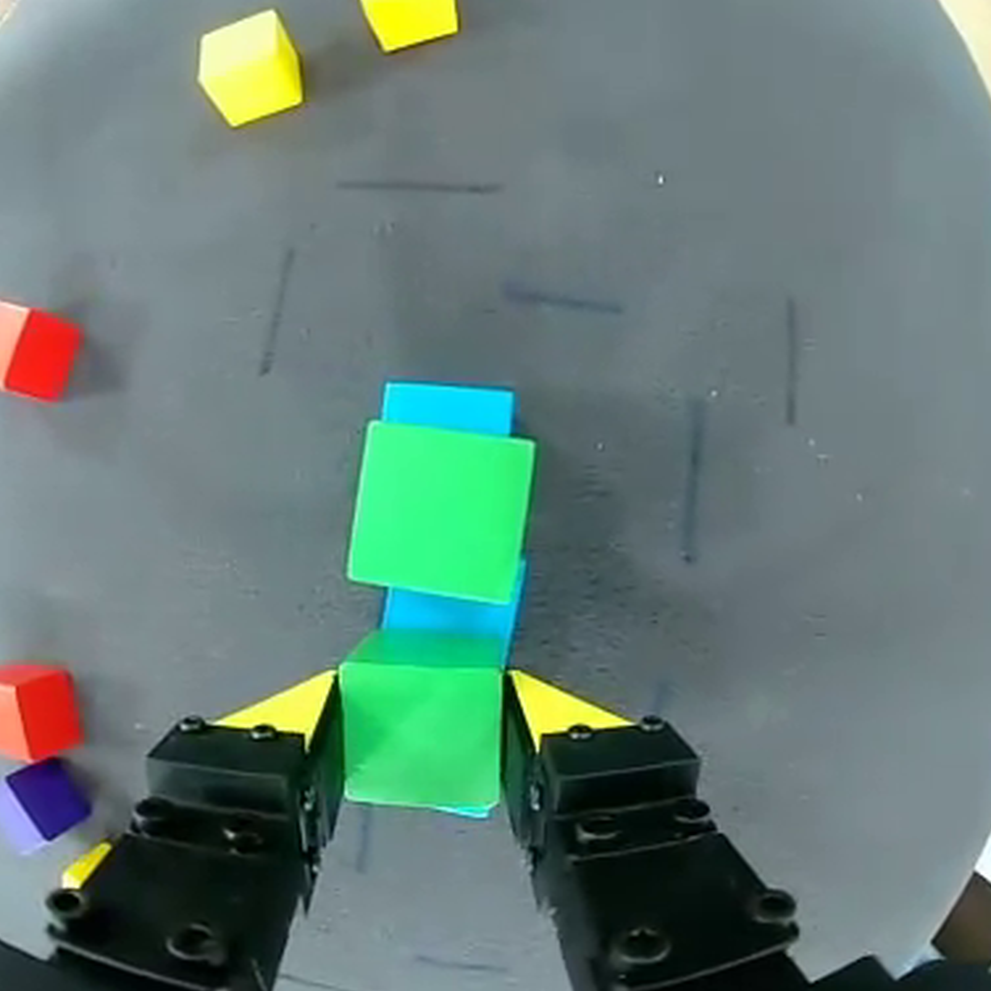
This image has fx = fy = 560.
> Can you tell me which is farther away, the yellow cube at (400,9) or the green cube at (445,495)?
the yellow cube
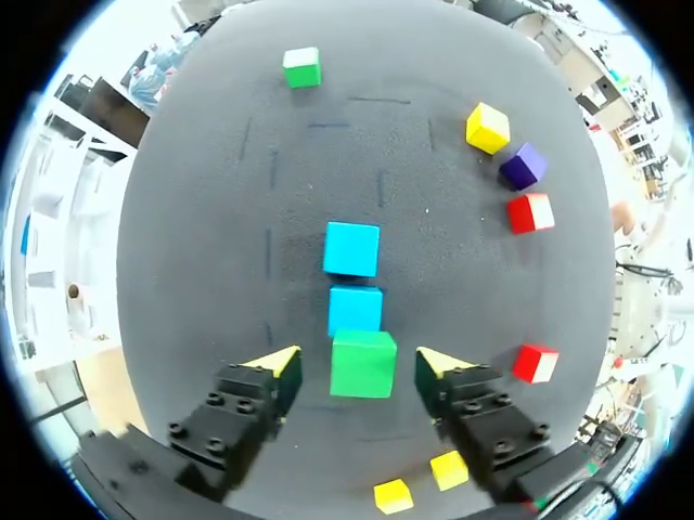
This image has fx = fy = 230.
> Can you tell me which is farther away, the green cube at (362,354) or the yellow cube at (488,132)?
the yellow cube
